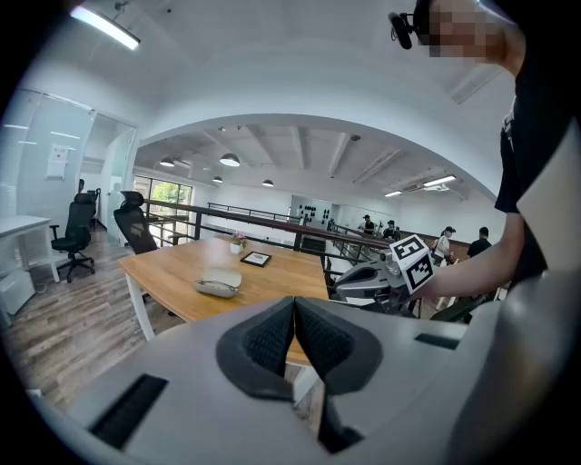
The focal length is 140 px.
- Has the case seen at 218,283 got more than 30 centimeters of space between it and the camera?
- yes
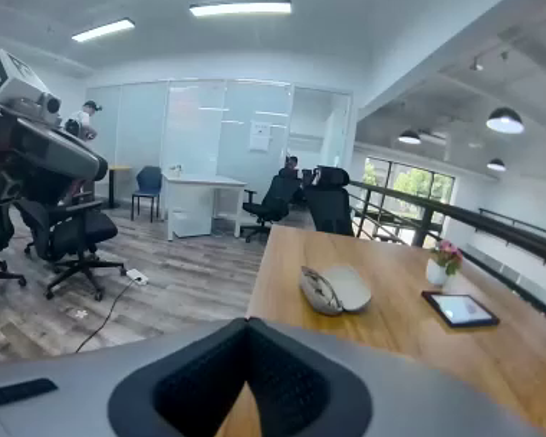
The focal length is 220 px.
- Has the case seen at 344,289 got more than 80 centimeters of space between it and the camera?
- no
